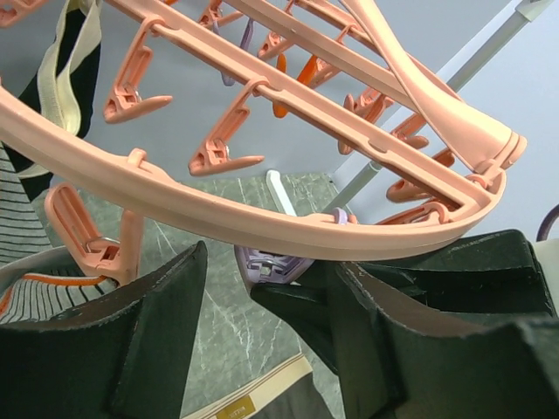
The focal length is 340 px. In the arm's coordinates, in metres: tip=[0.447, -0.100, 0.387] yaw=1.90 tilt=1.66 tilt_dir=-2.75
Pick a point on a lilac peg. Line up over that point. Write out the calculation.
Lilac peg: at (276, 262)
Going straight down, the gripper lands at: (259, 257)
Error right in the picture ≈ 0.007 m
Error up in the picture ≈ 0.000 m
Picture right, in the arm's axes = (cos(yaw), sin(yaw)) = (cos(1.90), sin(1.90)) = (-0.323, 0.946)
Picture up, in the arm's axes = (-sin(yaw), cos(yaw)) = (-0.946, -0.323)
Move = error right × picture right + error up × picture up = 0.007 × (-0.323, 0.946) + 0.000 × (-0.946, -0.323) = (-0.002, 0.007) m
New position = tip + move = (0.447, -0.100) + (-0.002, 0.007) = (0.445, -0.093) m
Distance to move = √((-0.002)² + 0.007²) = 0.007 m
Lined up before the move (within 0.02 m)? 0.007 < 0.02, so yes
